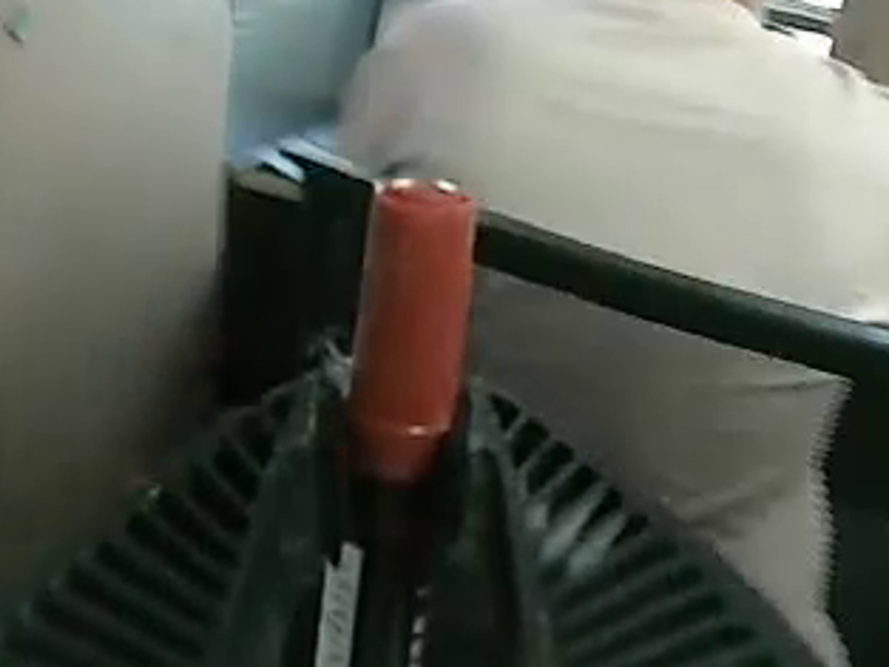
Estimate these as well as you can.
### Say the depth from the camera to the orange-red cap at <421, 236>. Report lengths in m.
0.130 m

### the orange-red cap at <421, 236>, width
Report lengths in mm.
11 mm

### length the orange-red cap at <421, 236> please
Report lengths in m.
0.031 m

